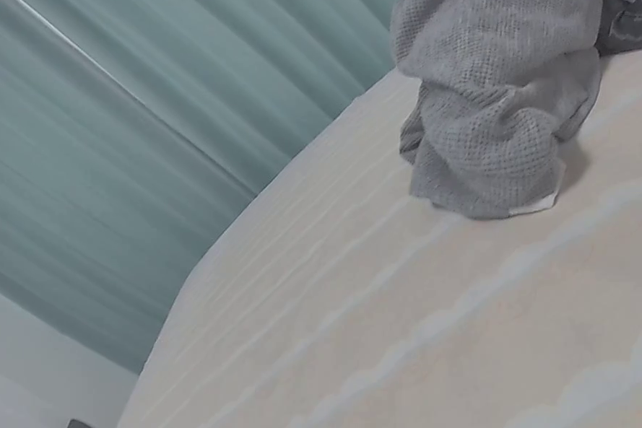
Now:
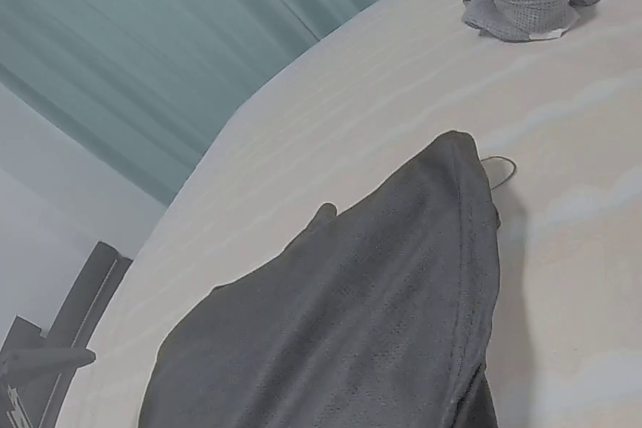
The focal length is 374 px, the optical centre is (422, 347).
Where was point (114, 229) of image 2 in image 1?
[86, 406]
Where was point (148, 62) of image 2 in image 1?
[95, 235]
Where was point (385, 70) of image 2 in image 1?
[328, 257]
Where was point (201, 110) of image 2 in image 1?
[155, 277]
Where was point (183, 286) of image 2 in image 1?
out of view
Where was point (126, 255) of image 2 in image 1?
out of view
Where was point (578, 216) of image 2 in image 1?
out of view
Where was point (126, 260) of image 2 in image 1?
out of view
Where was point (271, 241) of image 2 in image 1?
out of view
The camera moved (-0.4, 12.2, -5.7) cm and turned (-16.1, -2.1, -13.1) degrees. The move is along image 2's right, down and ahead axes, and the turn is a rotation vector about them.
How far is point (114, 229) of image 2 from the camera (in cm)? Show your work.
Same point in image 1: (86, 406)
Lens distortion: too large to triangulate
Depth by eye ~ 183.9 cm
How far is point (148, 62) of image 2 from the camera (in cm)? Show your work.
Same point in image 1: (95, 235)
Lens distortion: too large to triangulate
Depth by eye ~ 123.4 cm
